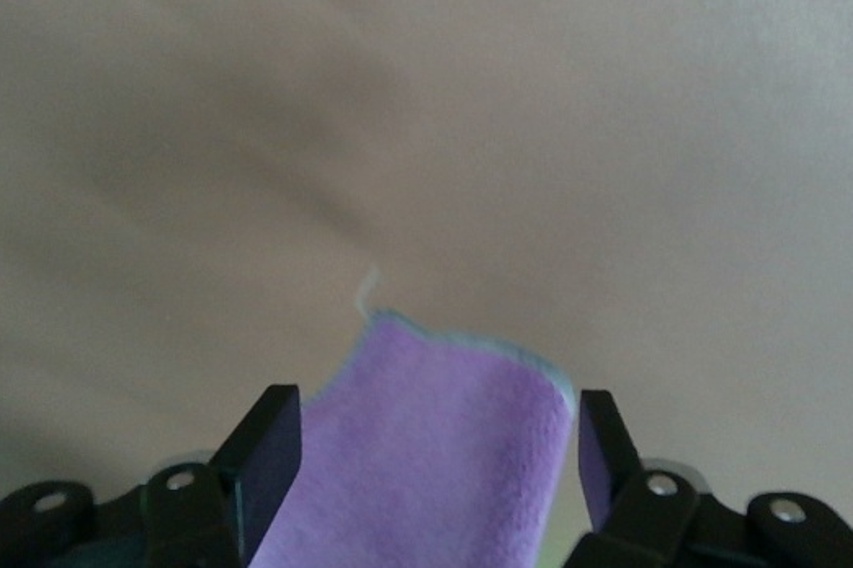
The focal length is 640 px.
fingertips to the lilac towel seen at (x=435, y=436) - 2.2 cm
